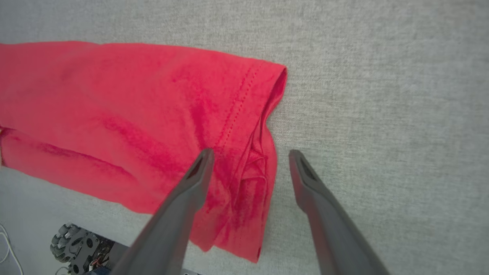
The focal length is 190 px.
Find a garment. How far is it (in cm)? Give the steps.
Location: (116, 109)
Opposite edges: (120, 203), (149, 45)
Apparent size = sqrt((149 - 120)^2 + (203 - 45)^2) = 161 px
True size: about 12.9 cm
Depth = focal length * true size / apparent size = 190 * 12.9 / 161 = 15.2 cm
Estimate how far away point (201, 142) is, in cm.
12.3
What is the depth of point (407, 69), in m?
0.095
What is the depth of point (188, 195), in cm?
7.3
